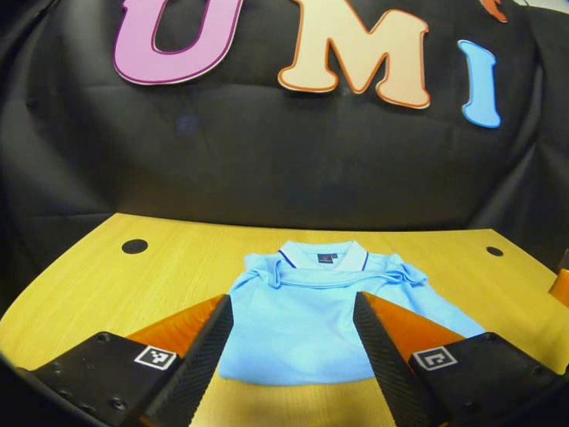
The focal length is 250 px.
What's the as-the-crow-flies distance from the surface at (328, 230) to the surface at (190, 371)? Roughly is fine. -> 19 inches.
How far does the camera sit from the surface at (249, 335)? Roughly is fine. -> 10 inches.
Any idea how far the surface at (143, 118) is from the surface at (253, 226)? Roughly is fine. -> 13 inches.
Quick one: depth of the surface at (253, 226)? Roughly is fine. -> 21 inches.
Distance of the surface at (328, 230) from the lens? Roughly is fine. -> 21 inches.
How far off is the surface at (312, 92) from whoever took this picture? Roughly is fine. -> 15 inches.
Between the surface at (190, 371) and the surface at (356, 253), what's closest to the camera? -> The surface at (190, 371).
